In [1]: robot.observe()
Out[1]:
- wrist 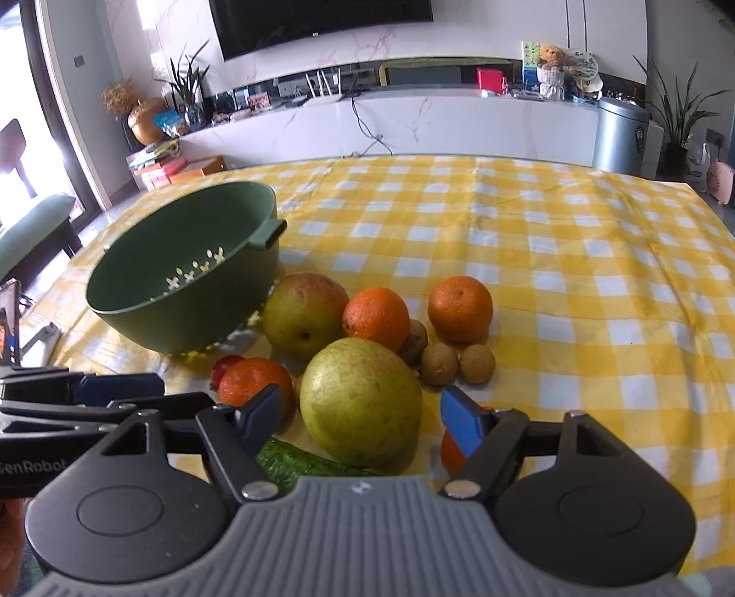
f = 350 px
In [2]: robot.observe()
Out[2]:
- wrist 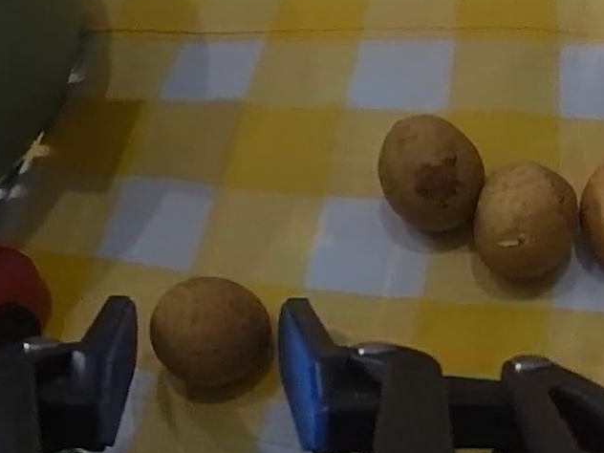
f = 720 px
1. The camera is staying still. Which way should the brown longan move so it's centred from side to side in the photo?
right
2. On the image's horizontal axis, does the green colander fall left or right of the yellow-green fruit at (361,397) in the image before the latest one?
left
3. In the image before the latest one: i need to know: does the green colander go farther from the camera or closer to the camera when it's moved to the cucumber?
closer
